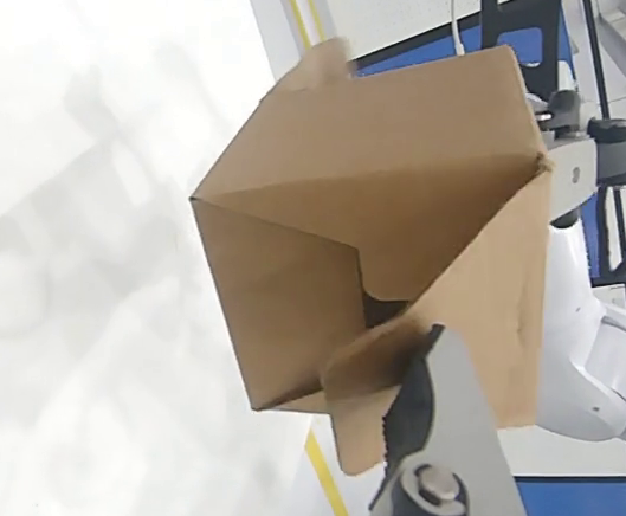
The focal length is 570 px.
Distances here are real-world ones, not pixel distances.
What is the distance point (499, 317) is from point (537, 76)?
20.4cm

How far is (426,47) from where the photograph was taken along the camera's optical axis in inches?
115.73

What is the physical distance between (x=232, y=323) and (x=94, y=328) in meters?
0.186

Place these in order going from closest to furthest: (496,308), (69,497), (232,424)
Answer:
(496,308), (69,497), (232,424)

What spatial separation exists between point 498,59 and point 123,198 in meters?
0.260

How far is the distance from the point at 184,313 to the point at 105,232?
0.346 feet

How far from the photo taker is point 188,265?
0.451m

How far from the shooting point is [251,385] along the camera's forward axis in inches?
7.30

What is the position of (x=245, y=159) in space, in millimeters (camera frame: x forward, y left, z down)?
(164, 19, -28)

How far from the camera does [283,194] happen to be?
0.149m

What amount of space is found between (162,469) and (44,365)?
0.439 ft

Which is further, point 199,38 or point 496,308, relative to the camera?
point 199,38

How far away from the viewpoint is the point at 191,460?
1.339 feet

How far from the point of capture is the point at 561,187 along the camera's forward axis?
0.203m

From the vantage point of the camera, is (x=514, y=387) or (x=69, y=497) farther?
(x=69, y=497)

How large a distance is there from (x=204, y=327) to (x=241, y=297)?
0.987 feet

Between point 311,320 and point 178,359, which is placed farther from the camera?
point 178,359

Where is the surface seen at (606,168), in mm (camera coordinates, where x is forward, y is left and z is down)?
(235, -100, -31)

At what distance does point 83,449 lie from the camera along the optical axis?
0.976ft

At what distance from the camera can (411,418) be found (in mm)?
112

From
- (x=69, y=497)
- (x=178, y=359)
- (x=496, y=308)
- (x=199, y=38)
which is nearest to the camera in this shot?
(x=496, y=308)

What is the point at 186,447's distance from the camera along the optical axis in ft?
1.329

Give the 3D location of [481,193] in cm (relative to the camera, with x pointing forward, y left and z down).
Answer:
(14.4, -3.6, -1.4)
